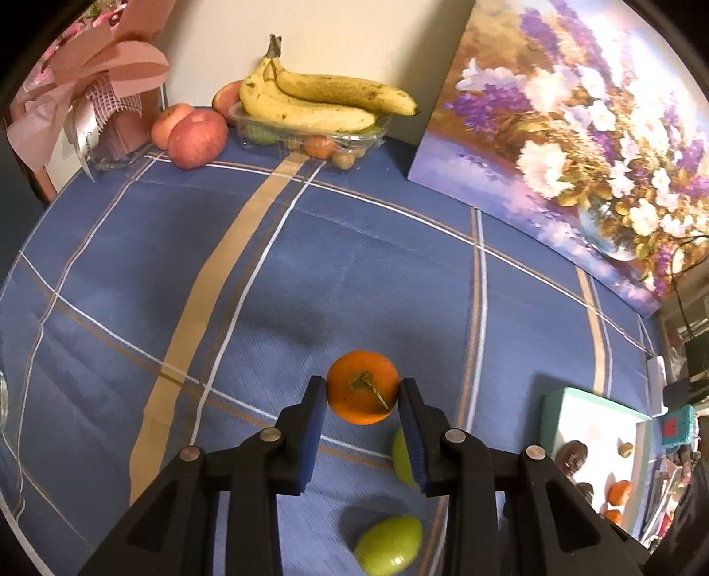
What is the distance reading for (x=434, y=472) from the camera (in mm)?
64

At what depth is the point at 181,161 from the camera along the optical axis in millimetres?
229

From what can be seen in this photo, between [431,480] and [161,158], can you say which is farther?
[161,158]

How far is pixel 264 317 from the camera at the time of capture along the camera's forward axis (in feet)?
0.647

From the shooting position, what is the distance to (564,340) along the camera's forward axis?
0.246m

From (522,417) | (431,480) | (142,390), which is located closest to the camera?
(431,480)

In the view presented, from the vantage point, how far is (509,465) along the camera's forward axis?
0.207 feet

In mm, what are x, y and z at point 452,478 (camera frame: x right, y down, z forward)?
(26, 46, 62)

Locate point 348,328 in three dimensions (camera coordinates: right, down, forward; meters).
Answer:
(-0.007, 0.014, 0.207)

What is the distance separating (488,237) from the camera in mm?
285

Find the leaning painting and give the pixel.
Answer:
(576,155)

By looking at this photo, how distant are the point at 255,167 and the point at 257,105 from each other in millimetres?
77

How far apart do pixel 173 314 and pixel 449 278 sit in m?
0.245

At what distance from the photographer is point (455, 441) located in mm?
71

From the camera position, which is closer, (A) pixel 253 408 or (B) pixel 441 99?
(A) pixel 253 408

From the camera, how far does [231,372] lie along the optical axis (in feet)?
0.578

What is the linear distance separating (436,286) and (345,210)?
11.4 cm

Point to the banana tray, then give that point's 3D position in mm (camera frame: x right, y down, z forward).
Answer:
(309, 137), at (-56, -198, 261)

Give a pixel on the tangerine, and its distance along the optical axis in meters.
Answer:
(362, 387), 0.114 meters

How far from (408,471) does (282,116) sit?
1.112ft
